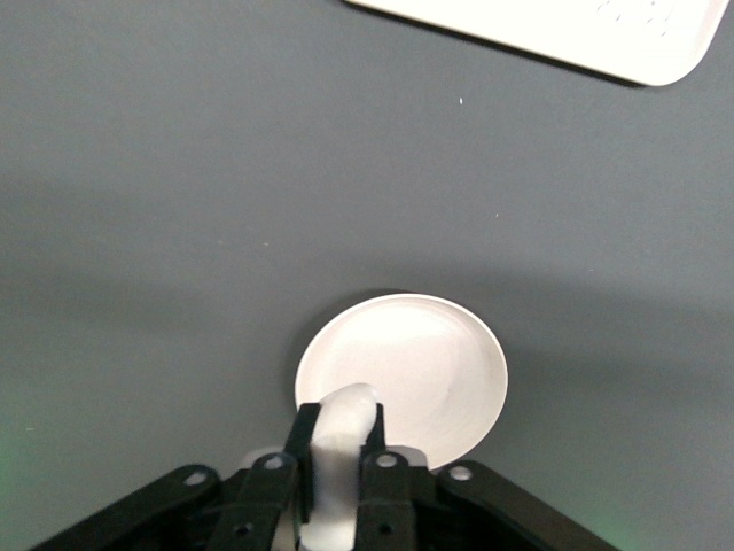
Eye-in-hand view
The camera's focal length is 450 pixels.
Q1. depth from camera for the spot at (x=442, y=148)
[centimeters] Answer in JSON.
A1. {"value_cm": 36.8}

Q2. Work out how far the spot at (x=7, y=204) is from the camera's viewpoint. [centimeters] Answer in JSON.
A2. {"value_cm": 36.6}

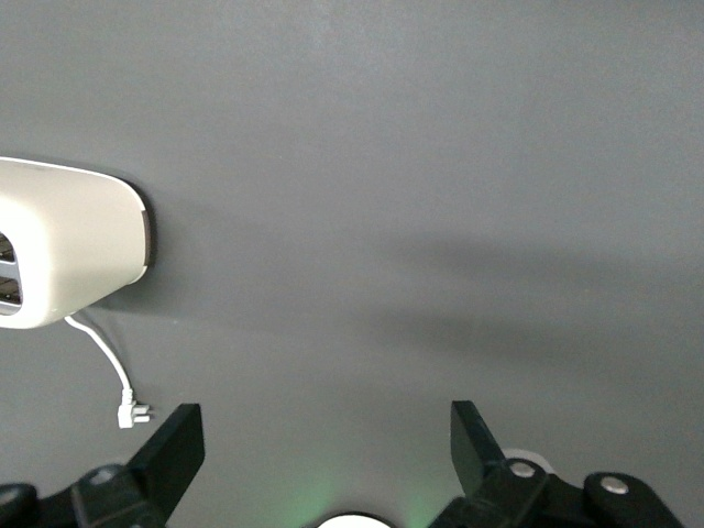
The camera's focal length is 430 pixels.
Q3. depth from camera for the spot at (x=138, y=78)
[centimeters] Answer in JSON.
A3. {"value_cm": 46.3}

Q4. Work out how far the spot at (x=509, y=200) is from the camera's viewpoint. [centimeters] Answer in JSON.
A4. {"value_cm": 45.1}

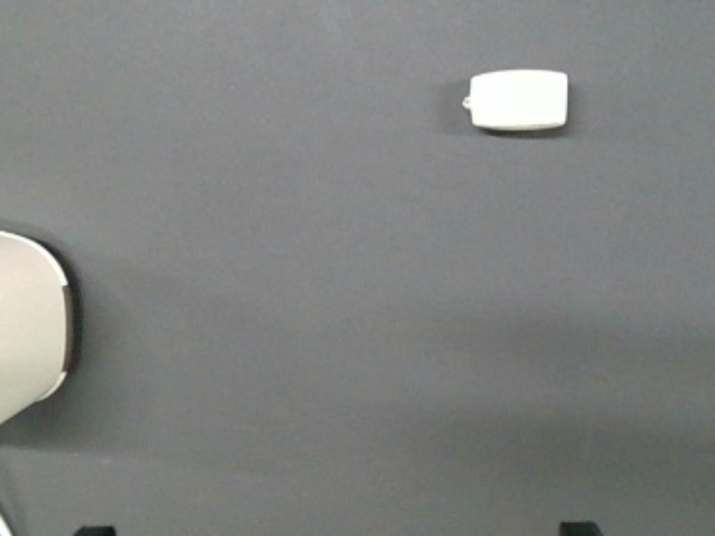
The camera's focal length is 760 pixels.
Q5. depth from camera for the spot at (x=698, y=354)
[centimeters] Answer in JSON.
A5. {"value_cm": 53.2}

Q6. Work out how far the spot at (x=698, y=267) is from the camera's viewpoint. [centimeters] Answer in JSON.
A6. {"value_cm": 52.0}

